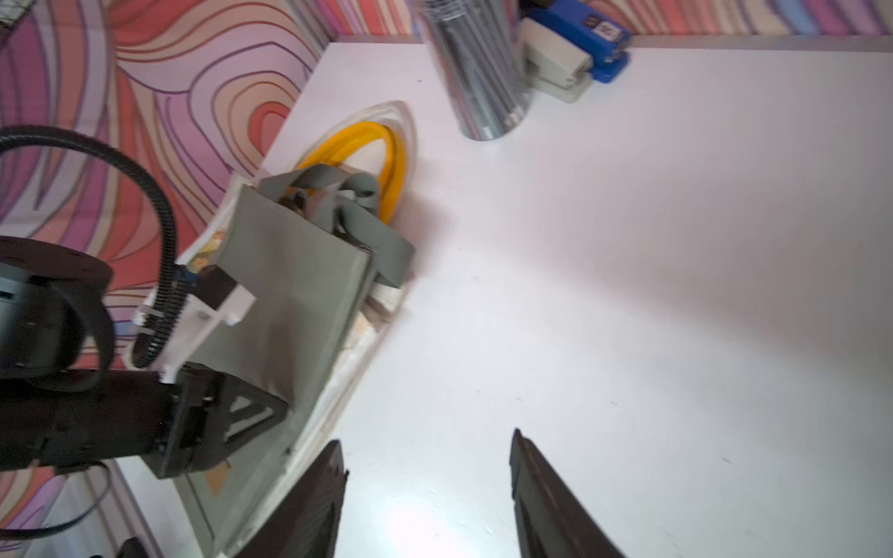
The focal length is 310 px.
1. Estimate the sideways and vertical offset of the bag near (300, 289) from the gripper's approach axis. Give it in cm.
It's 14.4 cm to the left and 7.2 cm down.
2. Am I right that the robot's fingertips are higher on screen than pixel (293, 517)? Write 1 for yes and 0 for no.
1.
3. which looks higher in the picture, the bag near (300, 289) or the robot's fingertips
In the picture, the bag near (300, 289) appears higher than the robot's fingertips.
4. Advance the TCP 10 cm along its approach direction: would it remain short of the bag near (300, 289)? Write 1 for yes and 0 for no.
1
